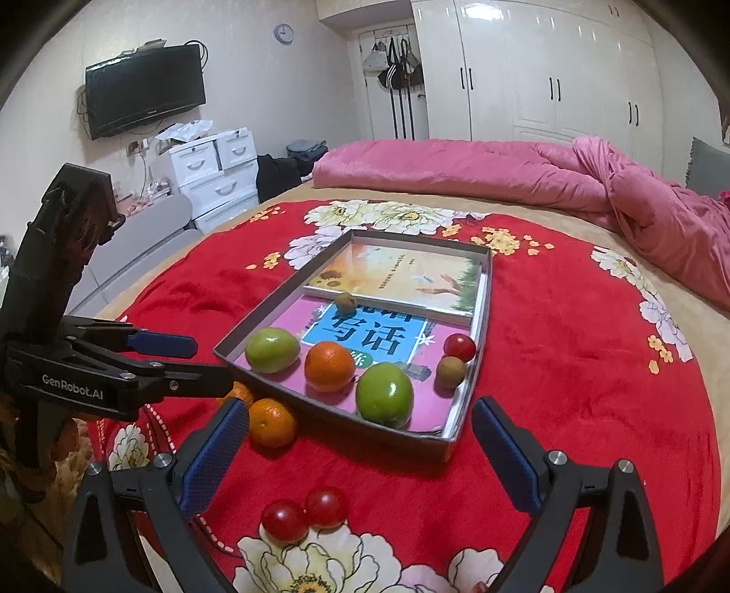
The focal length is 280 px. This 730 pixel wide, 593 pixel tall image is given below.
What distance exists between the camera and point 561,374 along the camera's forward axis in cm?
21.0

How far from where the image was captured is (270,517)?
0.462 ft

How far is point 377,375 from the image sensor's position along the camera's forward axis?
198 millimetres

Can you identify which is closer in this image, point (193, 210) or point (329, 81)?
point (193, 210)

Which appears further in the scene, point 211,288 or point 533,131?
point 533,131

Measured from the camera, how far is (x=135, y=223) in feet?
2.890

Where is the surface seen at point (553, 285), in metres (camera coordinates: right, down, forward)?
(0.251, -0.045, 0.304)

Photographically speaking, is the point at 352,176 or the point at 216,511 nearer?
the point at 216,511

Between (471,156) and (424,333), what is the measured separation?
681mm

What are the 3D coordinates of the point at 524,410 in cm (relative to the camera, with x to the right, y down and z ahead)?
(13.3, 7.4, 19.3)

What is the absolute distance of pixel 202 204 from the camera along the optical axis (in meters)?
1.213

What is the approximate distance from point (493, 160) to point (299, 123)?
86.33 inches

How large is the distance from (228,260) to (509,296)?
1.474 feet

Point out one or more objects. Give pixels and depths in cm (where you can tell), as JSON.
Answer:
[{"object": "tray", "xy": [346, 418], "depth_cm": 17.9}, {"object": "wall television", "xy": [145, 89]}]

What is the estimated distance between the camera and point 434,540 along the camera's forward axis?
13.0 centimetres

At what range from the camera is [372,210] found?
555 mm

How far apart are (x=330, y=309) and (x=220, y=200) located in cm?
139.0

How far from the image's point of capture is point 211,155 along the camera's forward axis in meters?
1.166
